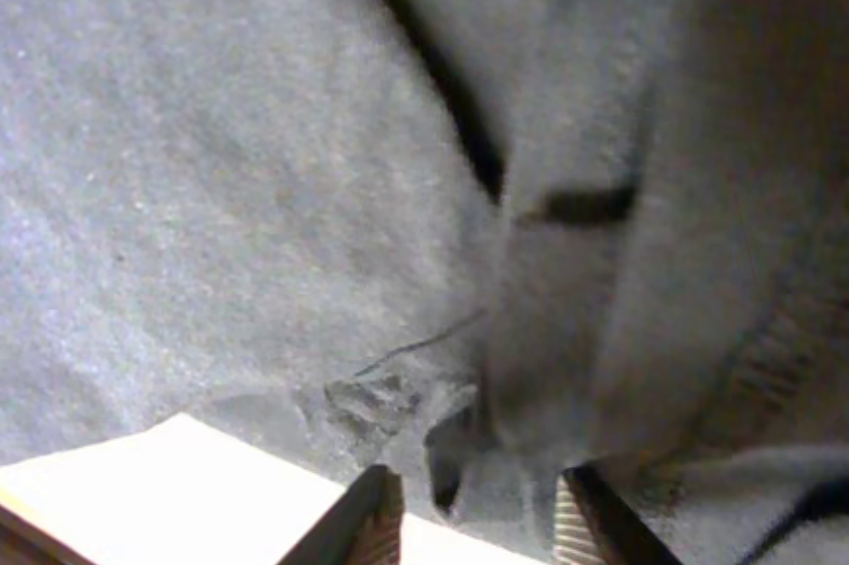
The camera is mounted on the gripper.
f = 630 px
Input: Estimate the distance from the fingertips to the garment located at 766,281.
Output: The fingertips are 53mm from the garment located at 766,281.
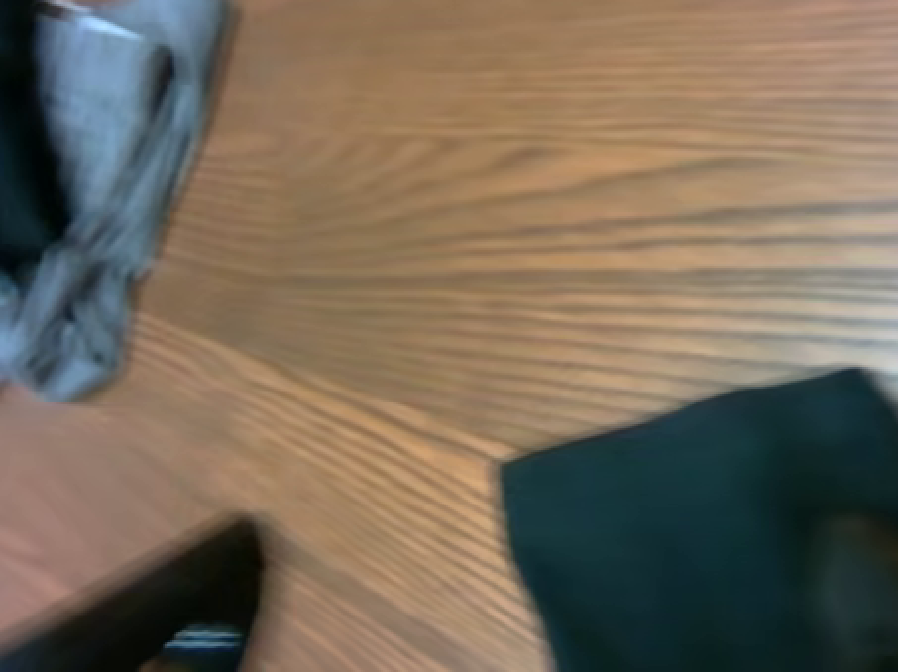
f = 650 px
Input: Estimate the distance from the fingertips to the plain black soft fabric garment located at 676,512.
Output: The fingertips are 115mm from the plain black soft fabric garment located at 676,512.
